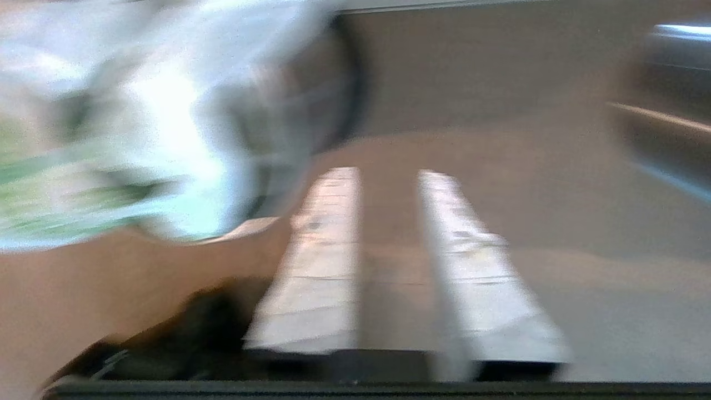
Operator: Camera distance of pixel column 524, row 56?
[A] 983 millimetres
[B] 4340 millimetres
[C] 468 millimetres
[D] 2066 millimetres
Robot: [C]
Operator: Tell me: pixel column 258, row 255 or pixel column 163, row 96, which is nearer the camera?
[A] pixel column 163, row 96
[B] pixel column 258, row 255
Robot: [A]
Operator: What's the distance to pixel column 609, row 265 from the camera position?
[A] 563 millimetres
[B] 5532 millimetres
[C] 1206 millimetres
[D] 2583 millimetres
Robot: [A]
